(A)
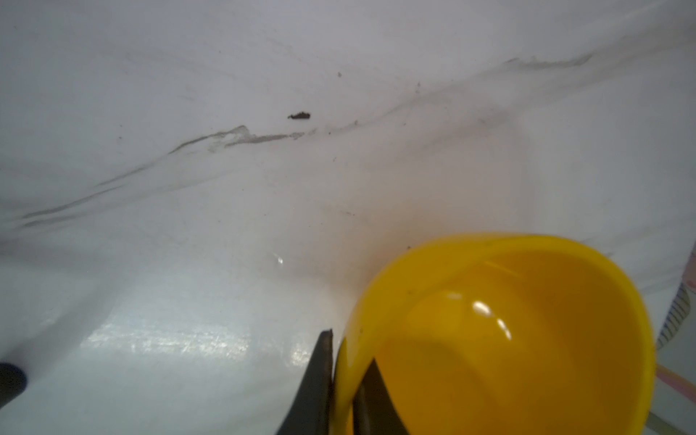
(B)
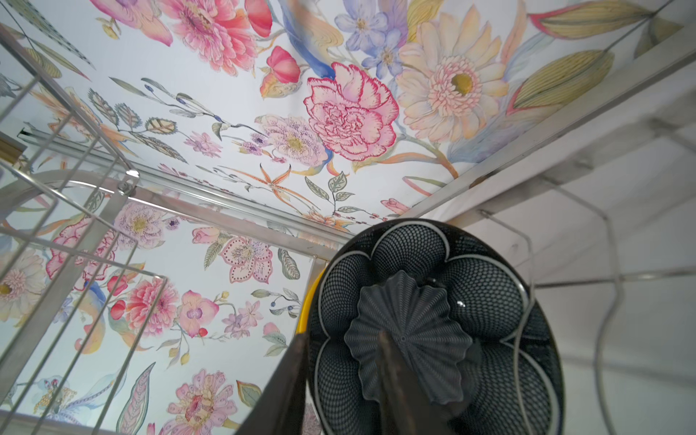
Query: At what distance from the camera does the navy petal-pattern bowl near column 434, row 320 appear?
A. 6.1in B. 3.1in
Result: A
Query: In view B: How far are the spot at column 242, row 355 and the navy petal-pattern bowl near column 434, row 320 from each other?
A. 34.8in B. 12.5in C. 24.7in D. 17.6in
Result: C
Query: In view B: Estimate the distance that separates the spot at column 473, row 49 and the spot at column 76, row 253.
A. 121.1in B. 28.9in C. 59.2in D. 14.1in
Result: D
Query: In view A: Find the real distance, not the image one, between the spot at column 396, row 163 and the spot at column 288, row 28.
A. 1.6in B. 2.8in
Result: B
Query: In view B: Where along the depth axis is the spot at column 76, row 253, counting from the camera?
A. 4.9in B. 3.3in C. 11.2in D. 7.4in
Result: D
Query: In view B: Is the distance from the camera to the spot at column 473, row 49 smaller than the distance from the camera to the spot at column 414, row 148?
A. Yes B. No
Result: A
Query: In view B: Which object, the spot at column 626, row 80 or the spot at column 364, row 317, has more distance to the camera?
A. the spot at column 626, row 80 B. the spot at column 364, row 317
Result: A
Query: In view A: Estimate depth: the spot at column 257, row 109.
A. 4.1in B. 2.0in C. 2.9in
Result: A
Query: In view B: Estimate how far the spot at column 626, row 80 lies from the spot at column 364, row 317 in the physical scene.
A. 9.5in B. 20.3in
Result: A
